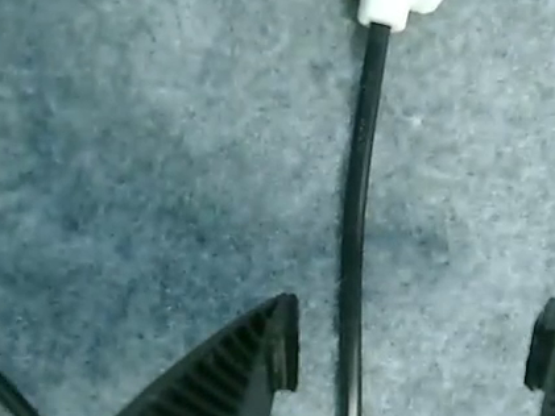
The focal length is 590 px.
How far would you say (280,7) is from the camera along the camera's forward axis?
5.91 inches

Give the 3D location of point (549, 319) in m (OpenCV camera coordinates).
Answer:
(0.052, 0.021, 0.109)

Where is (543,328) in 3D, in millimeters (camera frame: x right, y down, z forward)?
(50, 23, 108)

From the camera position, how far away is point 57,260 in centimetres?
15.0

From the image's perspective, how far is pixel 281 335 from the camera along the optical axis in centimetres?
11.5

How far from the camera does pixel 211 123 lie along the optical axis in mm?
150

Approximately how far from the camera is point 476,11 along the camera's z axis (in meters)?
0.147

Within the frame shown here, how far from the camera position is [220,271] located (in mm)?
148

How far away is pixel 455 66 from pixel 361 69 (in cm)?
2.4

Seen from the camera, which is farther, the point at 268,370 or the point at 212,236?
the point at 212,236

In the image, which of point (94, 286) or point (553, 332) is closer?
point (553, 332)

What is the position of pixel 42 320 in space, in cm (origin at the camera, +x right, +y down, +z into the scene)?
(-5.5, 2.7, 15.0)

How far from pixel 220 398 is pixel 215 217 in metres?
0.058

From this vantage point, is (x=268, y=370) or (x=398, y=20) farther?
(x=398, y=20)

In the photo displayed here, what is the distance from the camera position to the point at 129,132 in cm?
15.1

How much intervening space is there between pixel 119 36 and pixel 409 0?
7.1 centimetres

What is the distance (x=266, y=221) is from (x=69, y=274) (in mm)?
49

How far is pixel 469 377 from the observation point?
14.2 cm

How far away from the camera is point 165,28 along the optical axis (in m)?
0.152

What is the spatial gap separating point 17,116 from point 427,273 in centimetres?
10.7
